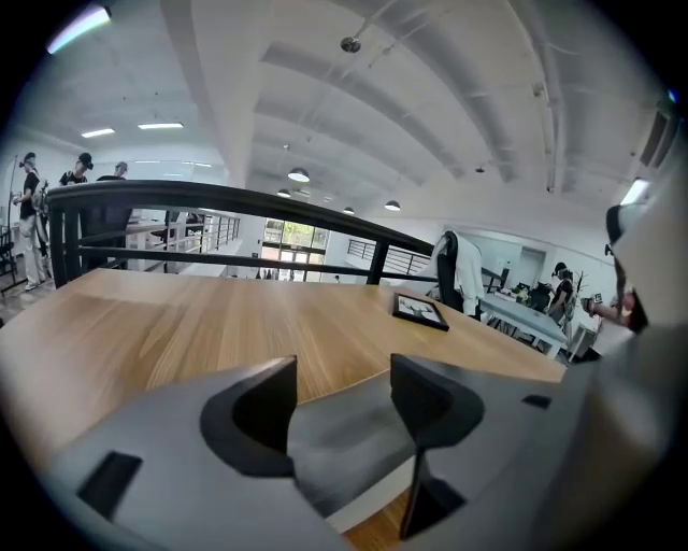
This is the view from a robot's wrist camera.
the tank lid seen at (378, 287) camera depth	Not in this picture
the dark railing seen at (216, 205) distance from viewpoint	0.40 m
